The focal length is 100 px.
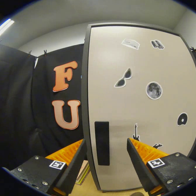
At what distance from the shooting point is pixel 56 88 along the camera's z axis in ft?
2.816

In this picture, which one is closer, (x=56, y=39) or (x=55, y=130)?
(x=55, y=130)

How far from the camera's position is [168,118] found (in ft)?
0.574

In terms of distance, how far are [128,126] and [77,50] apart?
93.1cm

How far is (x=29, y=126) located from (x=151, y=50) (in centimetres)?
116.7

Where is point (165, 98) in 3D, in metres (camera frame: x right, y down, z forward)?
(0.153, 0.000, 0.180)

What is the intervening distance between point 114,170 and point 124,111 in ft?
0.652

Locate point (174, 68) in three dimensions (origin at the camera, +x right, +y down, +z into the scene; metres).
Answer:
(0.194, -0.090, 0.176)

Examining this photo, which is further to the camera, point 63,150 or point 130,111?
point 130,111

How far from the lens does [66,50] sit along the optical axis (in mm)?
878

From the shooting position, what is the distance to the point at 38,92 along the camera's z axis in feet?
3.070

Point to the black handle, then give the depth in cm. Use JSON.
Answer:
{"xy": [102, 143], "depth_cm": 20.0}

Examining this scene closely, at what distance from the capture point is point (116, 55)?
208mm

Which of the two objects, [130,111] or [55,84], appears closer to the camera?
[130,111]

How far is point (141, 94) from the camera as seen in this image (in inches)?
7.54

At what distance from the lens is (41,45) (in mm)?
1206

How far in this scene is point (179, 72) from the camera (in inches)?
6.82

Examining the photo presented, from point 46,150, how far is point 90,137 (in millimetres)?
1045
